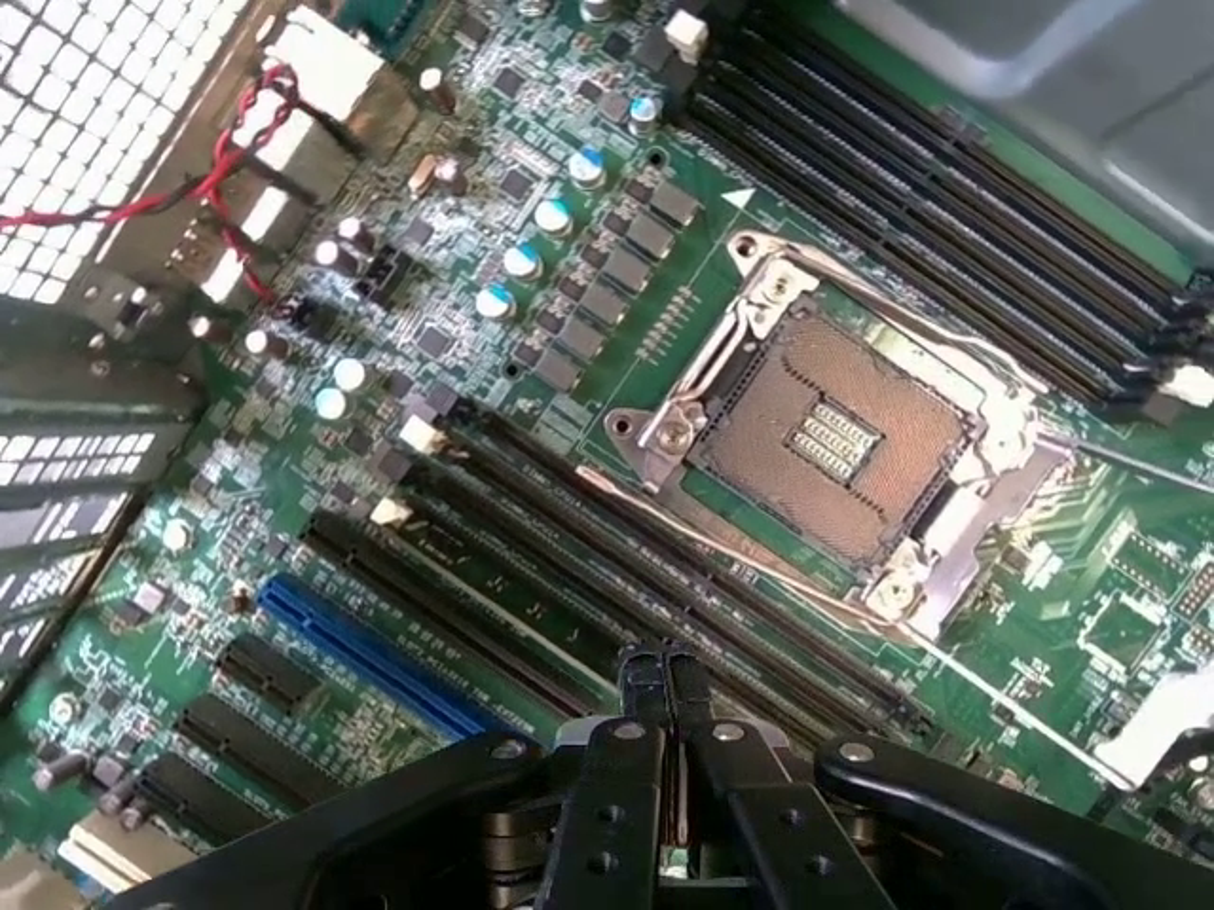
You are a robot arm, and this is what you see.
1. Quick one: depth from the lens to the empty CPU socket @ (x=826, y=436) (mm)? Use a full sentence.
The estimated depth of the empty CPU socket @ (x=826, y=436) from the camera is 194 millimetres.
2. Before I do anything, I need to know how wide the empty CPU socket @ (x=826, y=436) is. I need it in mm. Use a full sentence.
Measured across, the empty CPU socket @ (x=826, y=436) comes to 58 millimetres.
